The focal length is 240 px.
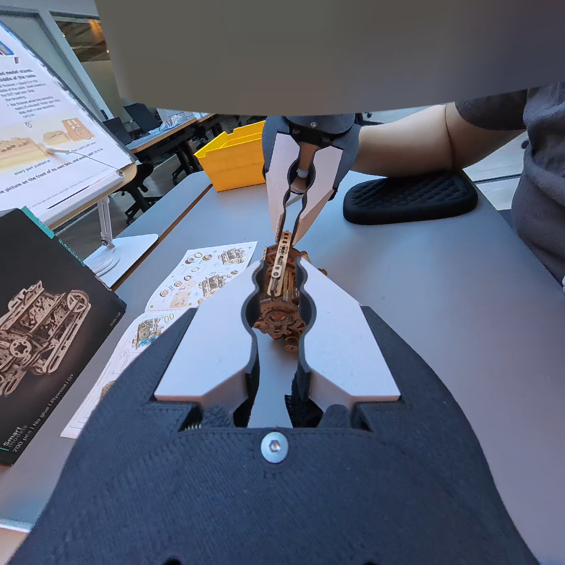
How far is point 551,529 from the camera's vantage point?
0.409 ft

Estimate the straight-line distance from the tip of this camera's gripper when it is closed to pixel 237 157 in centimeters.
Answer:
50.4

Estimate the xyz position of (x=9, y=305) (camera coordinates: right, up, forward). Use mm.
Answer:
(-266, -23, 231)

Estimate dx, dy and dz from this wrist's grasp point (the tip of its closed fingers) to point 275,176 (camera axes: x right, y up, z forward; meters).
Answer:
(-0.006, 0.083, 0.066)

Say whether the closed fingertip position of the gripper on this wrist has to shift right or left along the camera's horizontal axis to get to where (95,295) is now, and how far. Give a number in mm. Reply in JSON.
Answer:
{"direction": "left", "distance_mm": 247}

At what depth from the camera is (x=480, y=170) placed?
1.788 metres

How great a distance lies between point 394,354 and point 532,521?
0.155 meters

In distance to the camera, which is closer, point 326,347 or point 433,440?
point 433,440

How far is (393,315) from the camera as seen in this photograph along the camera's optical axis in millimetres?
240

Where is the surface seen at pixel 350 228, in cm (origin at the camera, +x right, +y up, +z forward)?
(10.6, 8.4, 36.9)

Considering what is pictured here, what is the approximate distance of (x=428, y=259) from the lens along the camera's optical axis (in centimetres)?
28.2

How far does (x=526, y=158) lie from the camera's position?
238mm

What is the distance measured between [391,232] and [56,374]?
17.69 inches

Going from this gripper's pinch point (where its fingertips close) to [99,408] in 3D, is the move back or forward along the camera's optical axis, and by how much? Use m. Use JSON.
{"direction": "back", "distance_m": 0.091}

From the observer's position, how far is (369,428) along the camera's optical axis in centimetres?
5.7

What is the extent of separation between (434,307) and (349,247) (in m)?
0.137

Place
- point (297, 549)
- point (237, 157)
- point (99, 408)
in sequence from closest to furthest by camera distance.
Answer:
point (297, 549) < point (99, 408) < point (237, 157)

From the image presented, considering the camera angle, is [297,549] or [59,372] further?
[59,372]

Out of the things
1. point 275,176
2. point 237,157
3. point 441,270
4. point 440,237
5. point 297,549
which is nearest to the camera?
point 297,549

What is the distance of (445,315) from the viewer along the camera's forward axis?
22.6 centimetres

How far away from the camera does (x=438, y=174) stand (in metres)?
0.385

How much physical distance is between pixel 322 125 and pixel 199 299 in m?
0.250

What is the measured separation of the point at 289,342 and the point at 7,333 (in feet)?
0.890

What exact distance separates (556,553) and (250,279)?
20.6 cm

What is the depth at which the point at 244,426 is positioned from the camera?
198 millimetres

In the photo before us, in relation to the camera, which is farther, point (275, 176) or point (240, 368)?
point (275, 176)

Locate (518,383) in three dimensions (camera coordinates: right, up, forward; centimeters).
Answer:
(17.2, -7.4, 17.4)
